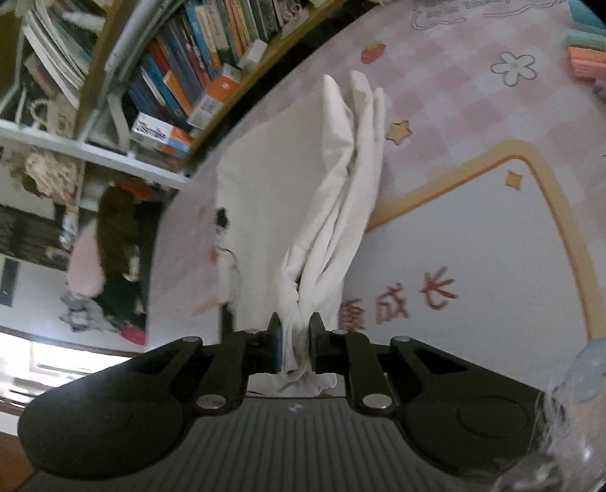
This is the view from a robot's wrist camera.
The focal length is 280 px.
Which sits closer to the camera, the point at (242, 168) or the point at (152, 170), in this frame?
The point at (242, 168)
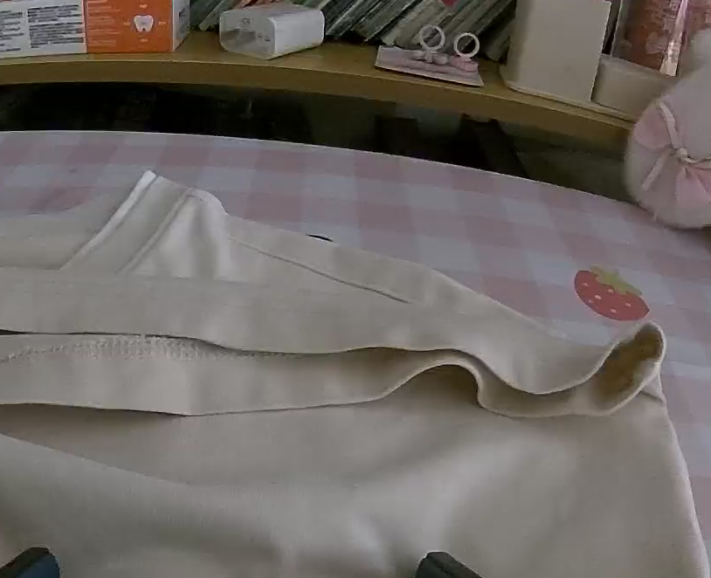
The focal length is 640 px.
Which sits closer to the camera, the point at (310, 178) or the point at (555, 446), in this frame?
The point at (555, 446)
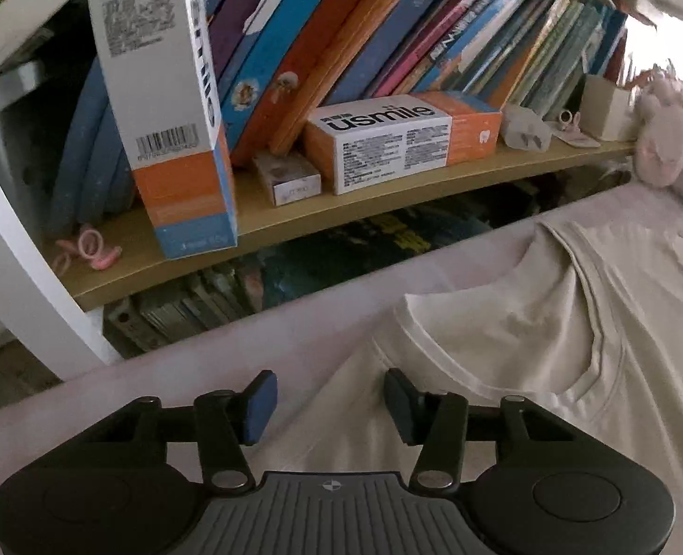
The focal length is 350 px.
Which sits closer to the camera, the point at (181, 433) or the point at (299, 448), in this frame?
The point at (181, 433)
